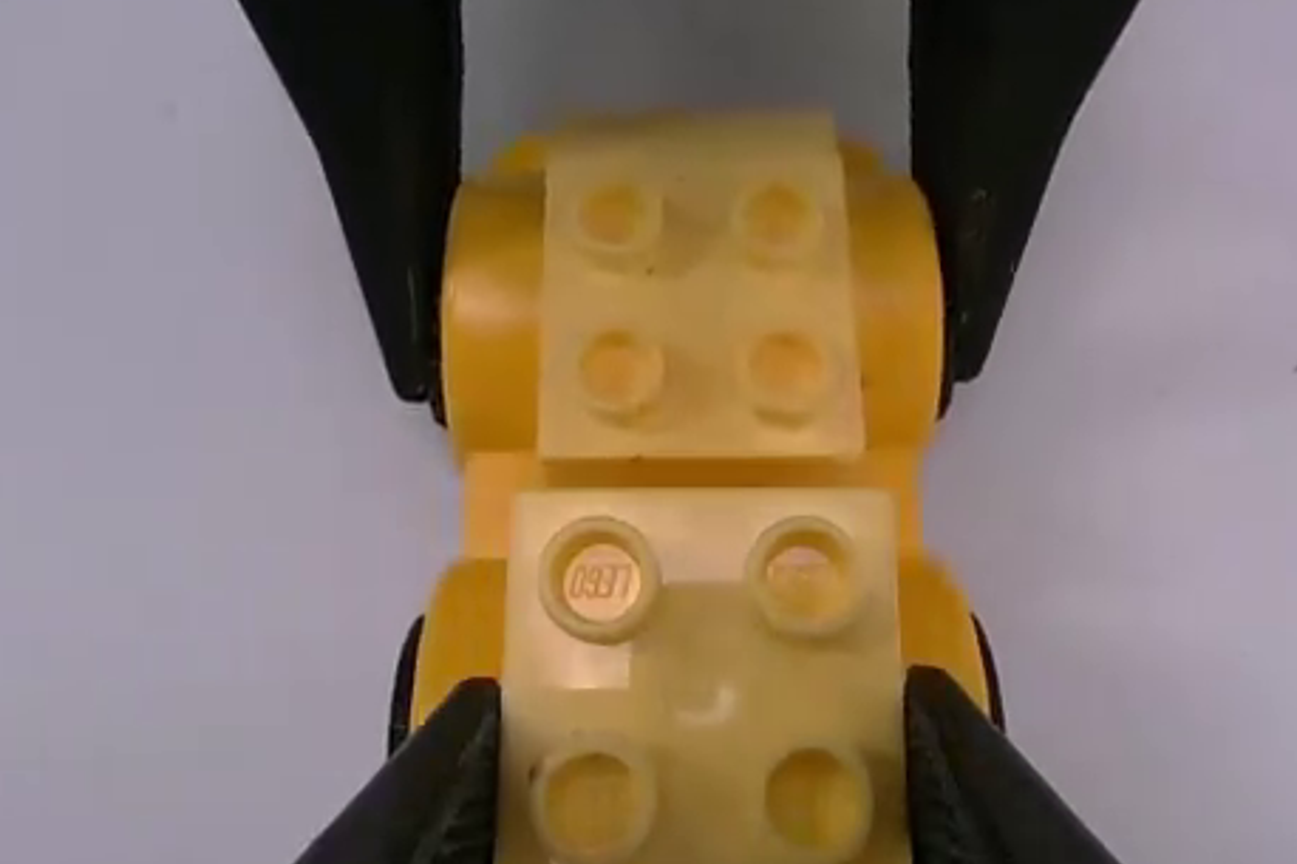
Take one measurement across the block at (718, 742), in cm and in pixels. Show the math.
Real size ~ 3.1 cm
Opposite edges: (505, 742), (901, 742)
Size in pixels = 901 - 505 = 396 px
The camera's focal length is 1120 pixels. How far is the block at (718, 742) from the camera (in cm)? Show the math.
Distance = focal length * real size / size in pixels = 1120 * 3.1 / 396 = 8.8 cm
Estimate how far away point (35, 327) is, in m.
0.150
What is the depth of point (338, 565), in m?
0.139
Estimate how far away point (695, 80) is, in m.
0.168
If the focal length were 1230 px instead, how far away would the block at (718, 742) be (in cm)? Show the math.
Distance = focal length * real size / size in pixels = 1230 * 3.1 / 396 = 9.6 cm
